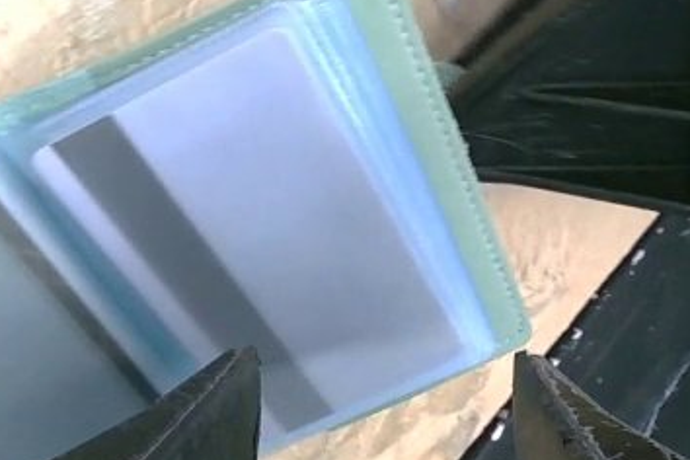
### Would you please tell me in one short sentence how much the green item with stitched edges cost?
I'm afraid I can't tell its price from the photo.

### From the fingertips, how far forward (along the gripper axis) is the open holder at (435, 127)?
0.042 m

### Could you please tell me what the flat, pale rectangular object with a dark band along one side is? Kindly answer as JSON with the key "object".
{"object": "card"}

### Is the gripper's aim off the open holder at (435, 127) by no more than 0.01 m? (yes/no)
No

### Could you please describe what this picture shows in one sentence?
An open green card holder with clear plastic sleeves, one holding a pale card with a dark stripe, lies on a tan surface beside something black, with dark gripper fingers at the bottom edge.

